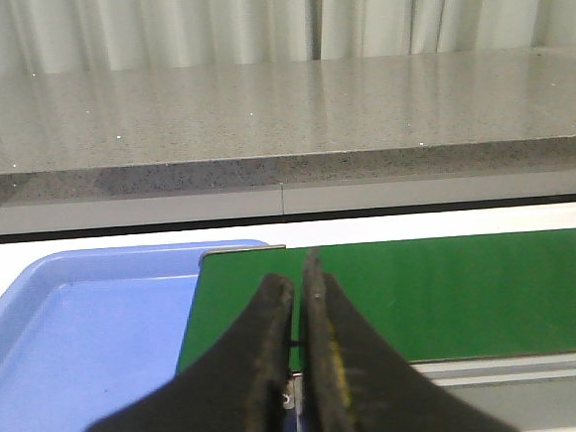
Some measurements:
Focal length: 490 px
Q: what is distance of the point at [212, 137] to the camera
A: 0.675 metres.
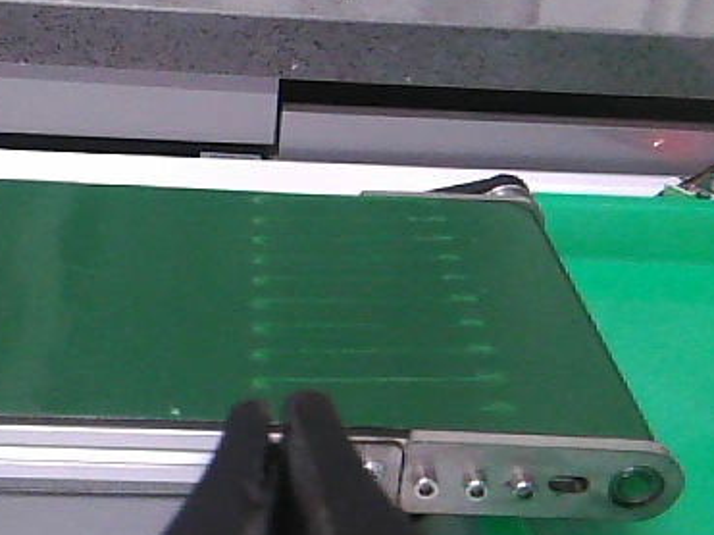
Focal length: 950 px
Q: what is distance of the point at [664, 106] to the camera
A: 0.615 metres.
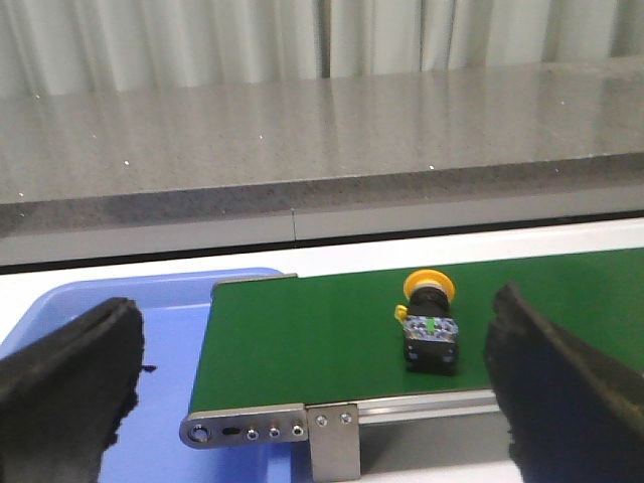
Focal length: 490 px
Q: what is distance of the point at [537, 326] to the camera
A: 0.086 metres.
